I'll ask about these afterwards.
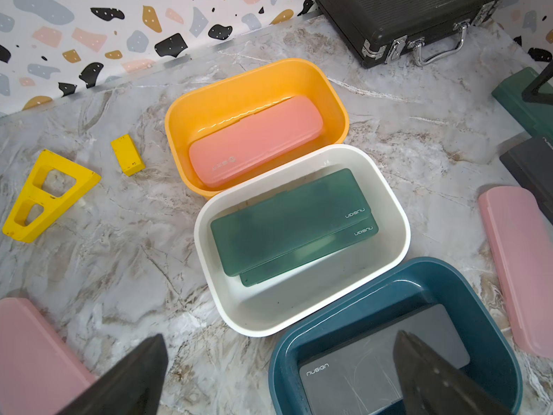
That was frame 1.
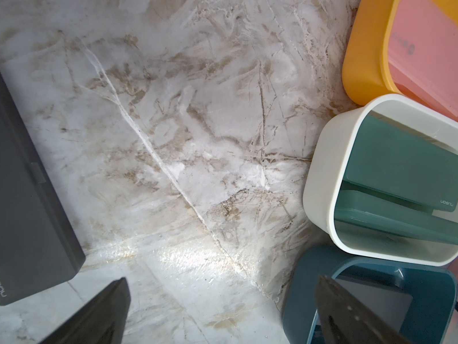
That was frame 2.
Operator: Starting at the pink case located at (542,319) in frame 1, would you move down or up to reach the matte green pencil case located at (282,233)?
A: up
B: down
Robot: A
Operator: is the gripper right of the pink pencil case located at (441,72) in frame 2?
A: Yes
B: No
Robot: B
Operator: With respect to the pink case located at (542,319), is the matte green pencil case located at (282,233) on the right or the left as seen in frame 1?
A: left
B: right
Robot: A
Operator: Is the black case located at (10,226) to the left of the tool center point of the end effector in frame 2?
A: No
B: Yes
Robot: B
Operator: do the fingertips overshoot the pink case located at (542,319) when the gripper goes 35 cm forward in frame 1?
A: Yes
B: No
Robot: A
